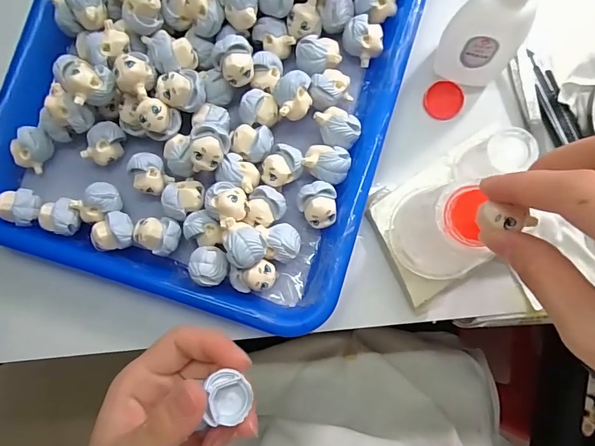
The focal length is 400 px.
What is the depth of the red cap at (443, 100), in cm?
27.1
